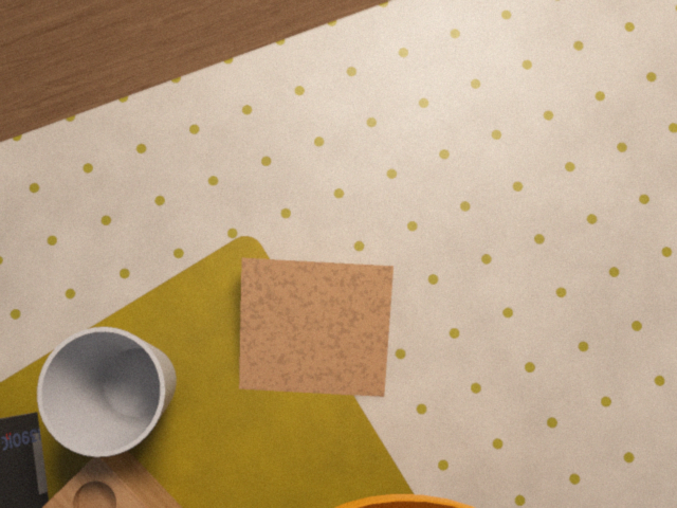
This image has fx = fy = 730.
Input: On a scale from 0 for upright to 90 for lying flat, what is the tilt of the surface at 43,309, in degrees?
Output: About 90°
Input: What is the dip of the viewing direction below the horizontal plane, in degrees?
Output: About 84°
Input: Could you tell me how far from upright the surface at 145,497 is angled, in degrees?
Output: About 1°
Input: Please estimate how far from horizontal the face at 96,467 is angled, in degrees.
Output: About 0°
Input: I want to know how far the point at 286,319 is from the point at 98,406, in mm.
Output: About 157 mm
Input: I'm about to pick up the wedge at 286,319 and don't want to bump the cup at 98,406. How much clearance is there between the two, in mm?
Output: About 50 mm
